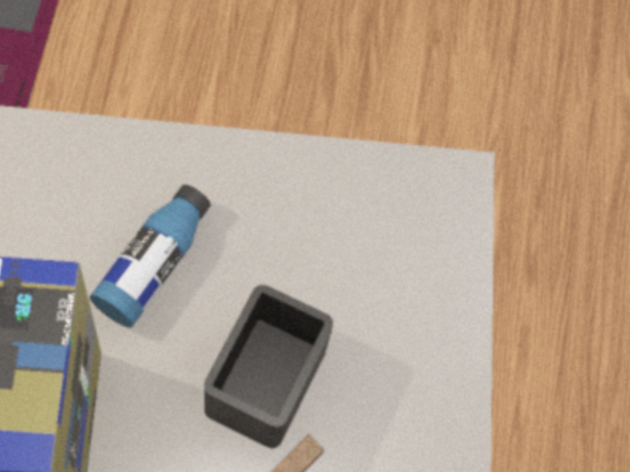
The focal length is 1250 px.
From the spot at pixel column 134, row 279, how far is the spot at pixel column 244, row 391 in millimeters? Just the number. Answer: 124
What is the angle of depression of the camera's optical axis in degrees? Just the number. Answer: 66
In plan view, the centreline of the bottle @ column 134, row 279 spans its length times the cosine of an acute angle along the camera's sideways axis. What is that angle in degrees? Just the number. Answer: 59
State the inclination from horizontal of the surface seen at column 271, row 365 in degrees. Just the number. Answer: 0
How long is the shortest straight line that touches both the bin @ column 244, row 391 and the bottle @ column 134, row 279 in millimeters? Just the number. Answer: 71
